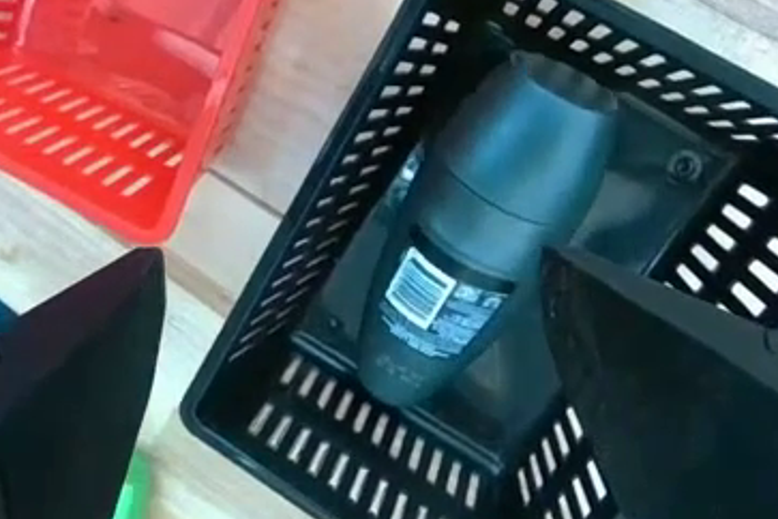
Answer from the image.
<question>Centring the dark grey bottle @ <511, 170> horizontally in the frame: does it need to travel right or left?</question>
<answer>left</answer>
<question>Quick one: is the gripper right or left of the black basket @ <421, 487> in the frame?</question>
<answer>left</answer>
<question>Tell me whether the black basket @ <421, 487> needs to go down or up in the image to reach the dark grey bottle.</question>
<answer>up</answer>
